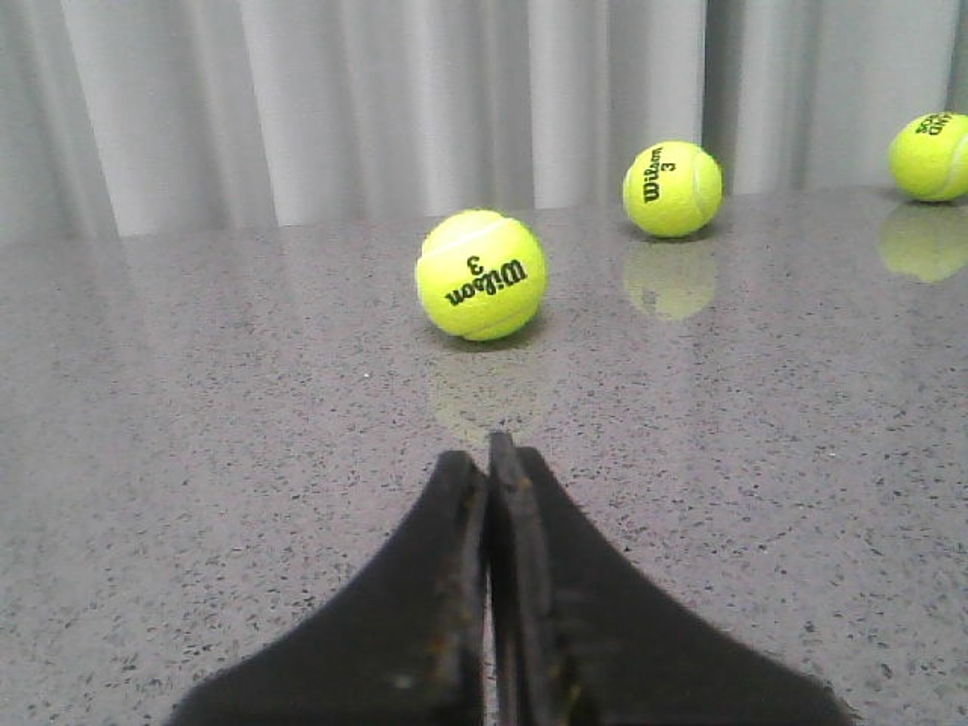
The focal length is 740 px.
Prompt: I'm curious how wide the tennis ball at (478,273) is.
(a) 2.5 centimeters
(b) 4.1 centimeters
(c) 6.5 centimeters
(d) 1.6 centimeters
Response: c

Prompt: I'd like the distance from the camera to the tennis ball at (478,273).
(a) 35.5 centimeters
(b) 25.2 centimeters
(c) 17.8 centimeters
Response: a

